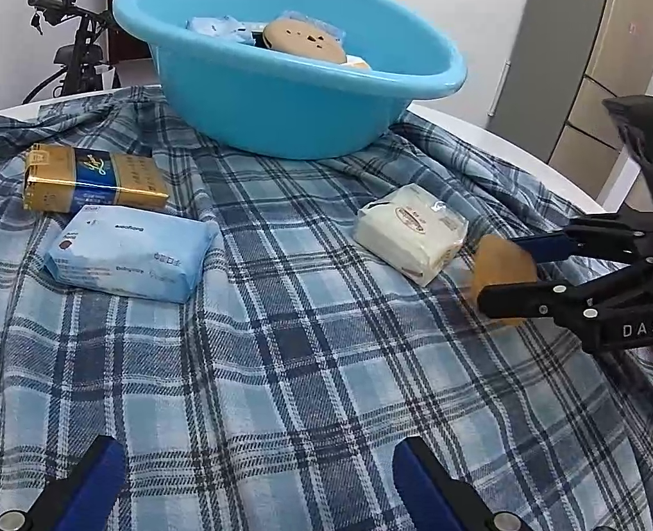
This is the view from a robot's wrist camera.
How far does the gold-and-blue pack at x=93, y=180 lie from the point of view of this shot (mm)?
Close to 187 millimetres.
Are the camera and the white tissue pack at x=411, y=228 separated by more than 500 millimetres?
no
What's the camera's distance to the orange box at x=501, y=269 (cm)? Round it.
The depth is 22 centimetres.
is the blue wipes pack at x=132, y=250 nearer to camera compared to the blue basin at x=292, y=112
yes
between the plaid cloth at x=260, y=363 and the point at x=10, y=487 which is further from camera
The plaid cloth at x=260, y=363.
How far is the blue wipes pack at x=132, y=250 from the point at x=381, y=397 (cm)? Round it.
It comes to 13 centimetres.
